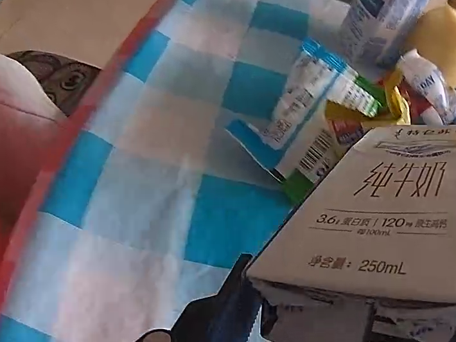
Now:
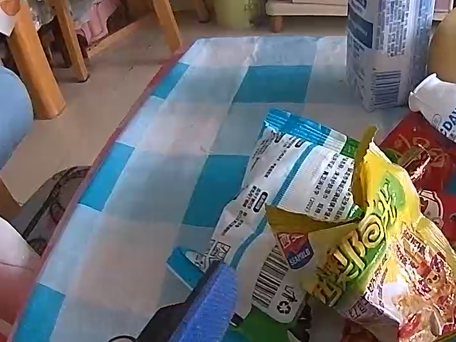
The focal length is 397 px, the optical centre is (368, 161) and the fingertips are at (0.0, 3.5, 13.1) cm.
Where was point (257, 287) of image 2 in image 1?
[307, 155]
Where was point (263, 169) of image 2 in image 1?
[308, 78]
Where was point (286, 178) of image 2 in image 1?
[325, 88]
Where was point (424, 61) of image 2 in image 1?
[404, 38]
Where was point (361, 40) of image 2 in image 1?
[369, 10]
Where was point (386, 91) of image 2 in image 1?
[372, 51]
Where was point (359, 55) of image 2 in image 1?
[362, 20]
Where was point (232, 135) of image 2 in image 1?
[251, 50]
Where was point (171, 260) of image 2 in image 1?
[231, 128]
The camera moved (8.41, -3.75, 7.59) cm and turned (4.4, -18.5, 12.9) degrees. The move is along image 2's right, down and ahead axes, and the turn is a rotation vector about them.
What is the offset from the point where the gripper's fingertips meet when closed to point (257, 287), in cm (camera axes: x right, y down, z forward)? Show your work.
In image 1: (307, 155)
Lens distortion: large, but it has little effect on this depth
Without the rotation = (307, 155) rotated by (-4.4, 18.5, -12.9) degrees = (439, 185)
Parallax in x = 439 - 257 = 182 px
Pixels from centre = 439 - 368 = 71 px
Depth = (focal length * move right - pixels from centre * move ahead) / parallax = (397 * 8.41 - 71 * 7.59) / 182 = (3338.77 - 538.89) / 182 = 2799.88 / 182 = 15.4 cm
Right of the camera: about -4.6 cm
Down from the camera: about 5.2 cm
From the fingertips = (right, down, depth) - fingertips = (-4.6, 5.2, 15.4) - (0.0, 3.5, 13.1) = (-4.6, 1.7, 2.3) cm
Between the fingers? no
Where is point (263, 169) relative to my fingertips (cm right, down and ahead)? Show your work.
In image 1: (308, 78)
Lens distortion: small
Without the rotation = (308, 78) rotated by (-4.4, 18.5, -12.9) degrees = (423, 110)
Parallax in x = 423 - 263 = 160 px
Pixels from centre = 423 - 368 = 55 px
Depth = (focal length * move right - pixels from centre * move ahead) / parallax = (397 * 8.41 - 55 * 7.59) / 160 = (3338.77 - 417.45) / 160 = 2921.32 / 160 = 18.3 cm
Right of the camera = (x - centre x) * depth / focal length = (263 - 368) * 18.3 / 397 = -4.8 cm
Down from the camera = (y - centre y) * depth / focal length = (169 - 161) * 18.3 / 397 = 0.4 cm
From the fingertips = (right, down, depth) - fingertips = (-4.8, 0.4, 18.3) - (0.0, 3.5, 13.1) = (-4.8, -3.1, 5.2) cm
Between the fingers? no
